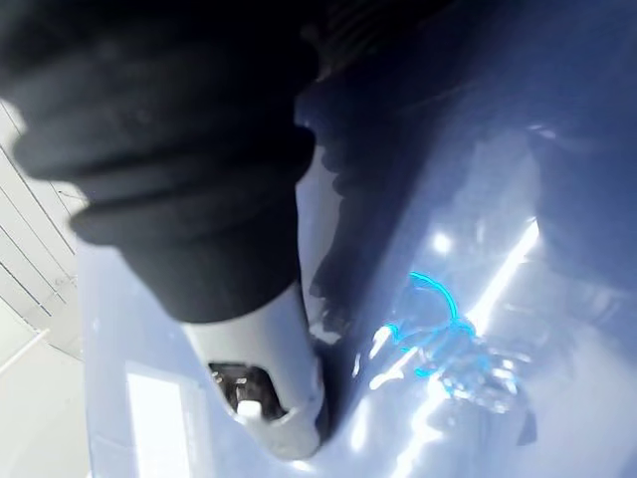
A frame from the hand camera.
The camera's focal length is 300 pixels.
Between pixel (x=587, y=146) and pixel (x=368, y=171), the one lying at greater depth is pixel (x=368, y=171).
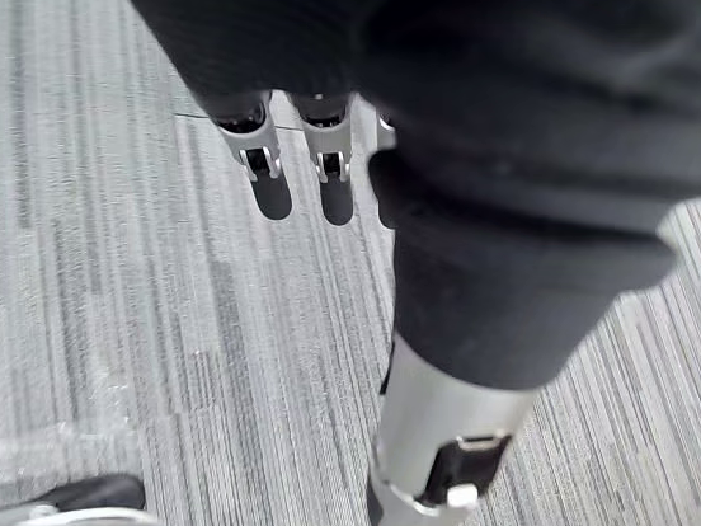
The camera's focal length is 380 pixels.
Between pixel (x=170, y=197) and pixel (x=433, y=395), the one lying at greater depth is pixel (x=170, y=197).
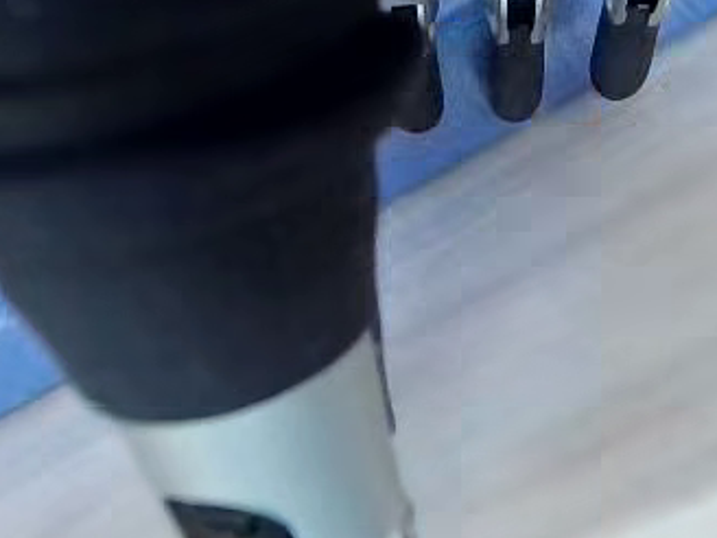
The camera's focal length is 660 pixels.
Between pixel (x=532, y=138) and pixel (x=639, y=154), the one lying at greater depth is pixel (x=532, y=138).
